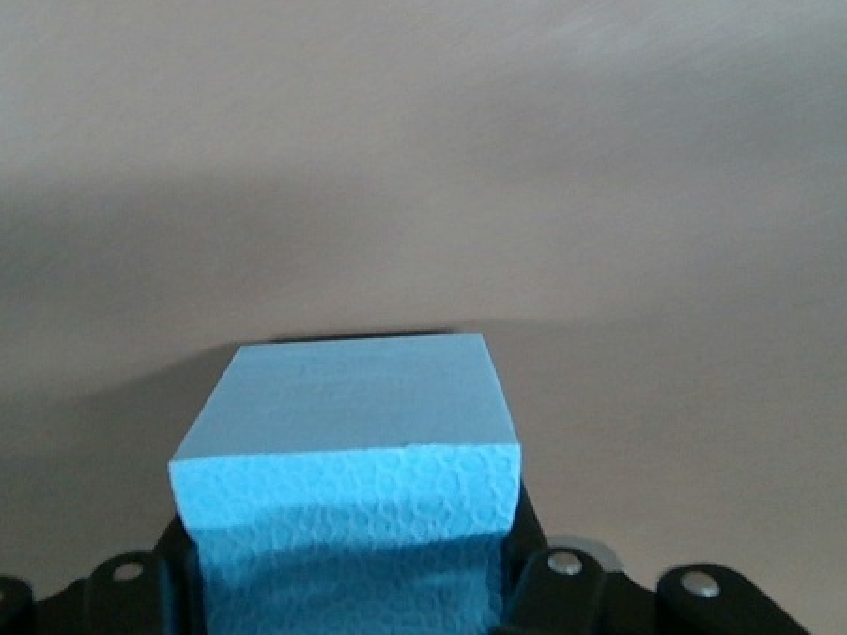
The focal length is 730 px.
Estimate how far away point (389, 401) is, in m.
0.143
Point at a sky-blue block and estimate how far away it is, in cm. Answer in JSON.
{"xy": [344, 472], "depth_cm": 12.5}
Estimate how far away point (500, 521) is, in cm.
12.8
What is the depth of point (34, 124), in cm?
17.4
